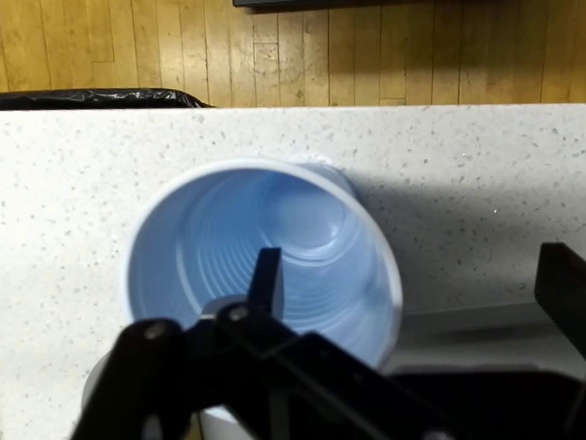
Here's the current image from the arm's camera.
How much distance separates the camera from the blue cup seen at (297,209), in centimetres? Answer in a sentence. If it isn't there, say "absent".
The estimated depth of the blue cup seen at (297,209) from the camera is 25.4 cm.
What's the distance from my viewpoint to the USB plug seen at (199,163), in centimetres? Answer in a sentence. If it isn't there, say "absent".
absent
